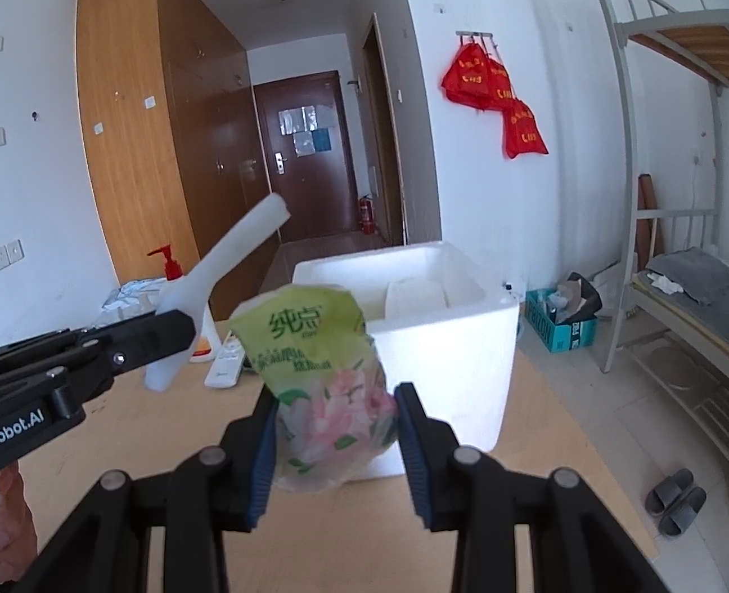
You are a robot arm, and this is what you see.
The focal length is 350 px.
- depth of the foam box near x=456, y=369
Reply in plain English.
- Roughly 0.25 m.
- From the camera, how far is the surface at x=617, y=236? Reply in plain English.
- 1.79 m from the camera.
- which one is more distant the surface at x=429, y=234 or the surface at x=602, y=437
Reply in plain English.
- I'd go with the surface at x=429, y=234.
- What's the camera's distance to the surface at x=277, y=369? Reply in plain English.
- Estimated at 0.11 m.
